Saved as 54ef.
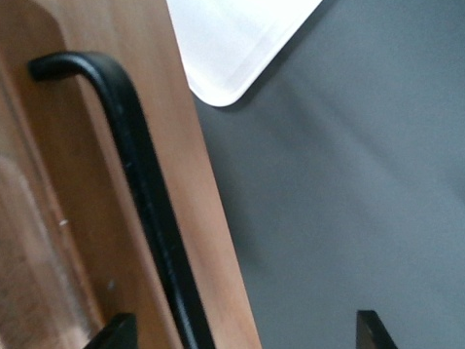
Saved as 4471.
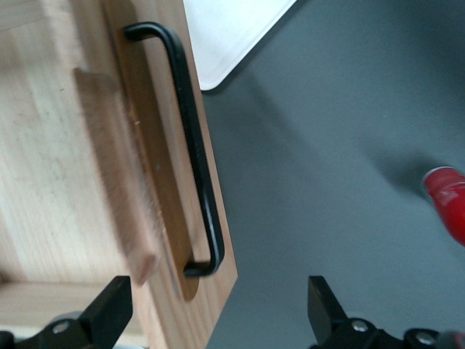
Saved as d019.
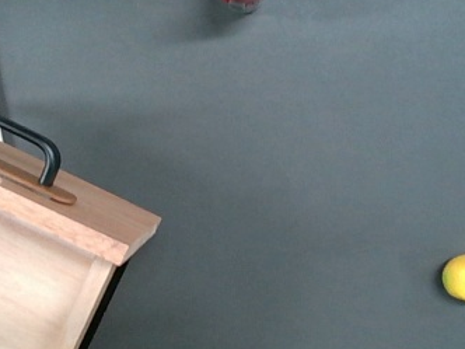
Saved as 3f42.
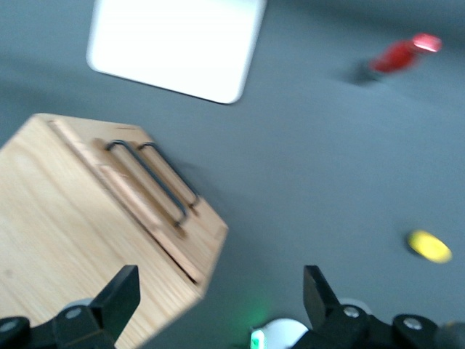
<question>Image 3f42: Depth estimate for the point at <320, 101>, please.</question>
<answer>64.8 centimetres</answer>
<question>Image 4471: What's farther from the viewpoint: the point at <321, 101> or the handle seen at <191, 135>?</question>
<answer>The point at <321, 101></answer>
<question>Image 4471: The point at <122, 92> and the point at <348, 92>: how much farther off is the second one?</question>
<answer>21.3 centimetres</answer>
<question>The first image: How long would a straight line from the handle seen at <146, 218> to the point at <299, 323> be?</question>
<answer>36.4 centimetres</answer>
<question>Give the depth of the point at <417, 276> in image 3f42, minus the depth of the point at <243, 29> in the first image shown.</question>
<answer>33.0 centimetres</answer>
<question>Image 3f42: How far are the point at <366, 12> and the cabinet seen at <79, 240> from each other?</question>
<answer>70.7 centimetres</answer>
